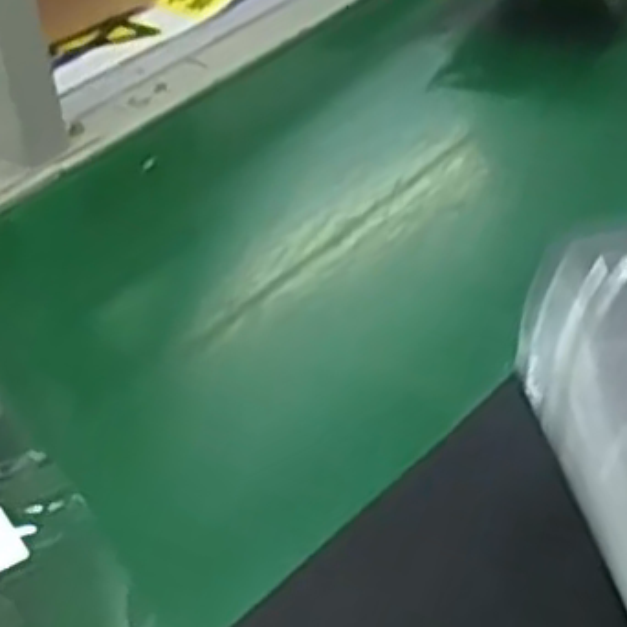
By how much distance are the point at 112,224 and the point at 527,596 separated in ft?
1.330

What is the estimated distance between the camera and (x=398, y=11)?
100.2 cm

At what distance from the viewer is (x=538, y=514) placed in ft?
1.706

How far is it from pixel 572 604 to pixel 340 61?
1.878 feet

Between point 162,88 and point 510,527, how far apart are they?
1.772 ft

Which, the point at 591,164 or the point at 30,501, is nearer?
the point at 30,501

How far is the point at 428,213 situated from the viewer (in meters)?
0.818

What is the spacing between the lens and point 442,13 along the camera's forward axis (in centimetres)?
99.2

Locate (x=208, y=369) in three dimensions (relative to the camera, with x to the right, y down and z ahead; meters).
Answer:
(-0.064, 0.034, 0.714)

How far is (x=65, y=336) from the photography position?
707mm

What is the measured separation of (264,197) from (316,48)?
0.671ft

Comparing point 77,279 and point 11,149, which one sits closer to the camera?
point 77,279

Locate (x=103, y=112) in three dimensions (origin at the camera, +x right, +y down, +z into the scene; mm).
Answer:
(-156, -148, 897)

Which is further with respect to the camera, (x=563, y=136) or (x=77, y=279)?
(x=563, y=136)

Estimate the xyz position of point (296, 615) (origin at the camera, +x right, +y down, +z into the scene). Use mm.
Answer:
(-7, 124, 474)

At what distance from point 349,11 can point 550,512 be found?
0.602 m

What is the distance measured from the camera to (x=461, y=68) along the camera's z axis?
938 millimetres

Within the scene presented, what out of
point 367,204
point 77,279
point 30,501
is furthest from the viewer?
point 367,204

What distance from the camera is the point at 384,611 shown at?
0.480 meters

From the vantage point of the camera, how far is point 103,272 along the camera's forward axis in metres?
0.749

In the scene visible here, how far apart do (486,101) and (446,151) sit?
6.7 centimetres

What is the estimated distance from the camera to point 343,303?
2.466 ft

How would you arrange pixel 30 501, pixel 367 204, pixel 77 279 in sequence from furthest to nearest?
pixel 367 204, pixel 77 279, pixel 30 501
